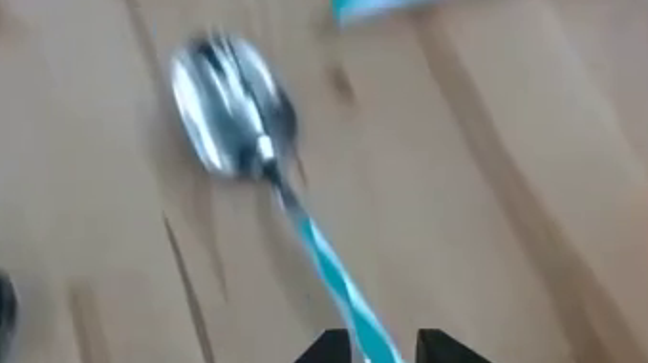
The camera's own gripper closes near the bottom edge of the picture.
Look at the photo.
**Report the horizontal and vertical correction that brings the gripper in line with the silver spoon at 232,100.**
Move the gripper 5 cm left and 3 cm up.

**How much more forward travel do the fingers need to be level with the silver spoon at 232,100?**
It's 14 cm.

